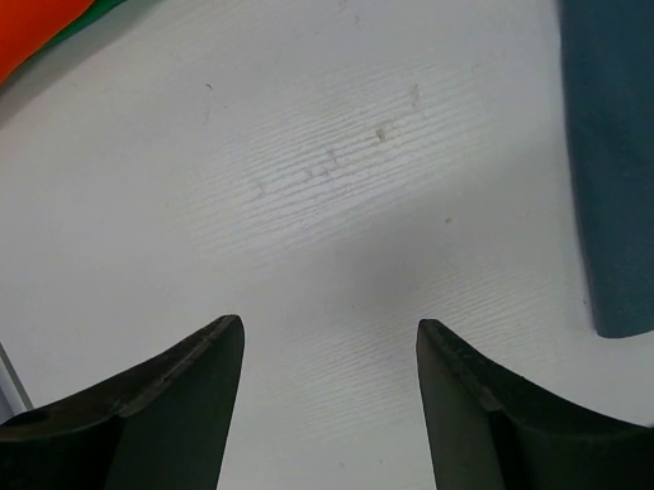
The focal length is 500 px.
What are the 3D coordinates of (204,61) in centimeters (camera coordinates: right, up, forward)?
(-7.0, 10.5, 29.1)

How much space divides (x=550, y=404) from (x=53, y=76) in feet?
1.063

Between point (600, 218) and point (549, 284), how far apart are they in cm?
4.6

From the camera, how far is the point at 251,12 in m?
0.285

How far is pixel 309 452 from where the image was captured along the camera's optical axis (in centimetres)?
30.8

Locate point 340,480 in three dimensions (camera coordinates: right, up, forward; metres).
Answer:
(0.009, -0.151, 0.308)

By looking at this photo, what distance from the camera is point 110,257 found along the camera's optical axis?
31.0 centimetres

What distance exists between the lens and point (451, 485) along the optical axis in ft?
0.334

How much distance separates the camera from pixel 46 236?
1.029 ft

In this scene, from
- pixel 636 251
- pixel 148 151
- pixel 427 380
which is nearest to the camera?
pixel 427 380

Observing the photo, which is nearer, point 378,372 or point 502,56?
point 502,56

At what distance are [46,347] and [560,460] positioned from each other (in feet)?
1.126

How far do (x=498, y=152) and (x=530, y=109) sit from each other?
0.029 metres

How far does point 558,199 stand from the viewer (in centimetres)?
27.6

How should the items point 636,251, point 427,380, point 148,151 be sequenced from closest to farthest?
point 427,380
point 636,251
point 148,151

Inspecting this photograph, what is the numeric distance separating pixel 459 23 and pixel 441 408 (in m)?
0.230

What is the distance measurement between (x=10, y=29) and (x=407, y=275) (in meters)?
0.241

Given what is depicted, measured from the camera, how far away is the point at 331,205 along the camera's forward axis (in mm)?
292

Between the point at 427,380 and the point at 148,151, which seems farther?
the point at 148,151

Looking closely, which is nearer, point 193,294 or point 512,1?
point 512,1

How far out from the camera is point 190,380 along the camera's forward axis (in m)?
0.105

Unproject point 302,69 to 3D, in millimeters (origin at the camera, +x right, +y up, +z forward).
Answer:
(-14, 99, 285)

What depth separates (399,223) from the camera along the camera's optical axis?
288 millimetres
